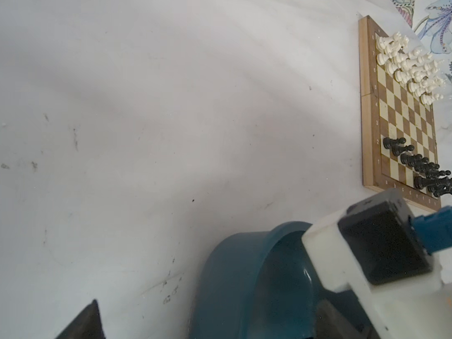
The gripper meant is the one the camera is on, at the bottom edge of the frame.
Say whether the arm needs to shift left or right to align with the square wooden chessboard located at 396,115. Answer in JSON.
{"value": "right"}
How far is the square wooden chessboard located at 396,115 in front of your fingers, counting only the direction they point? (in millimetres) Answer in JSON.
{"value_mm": 340}
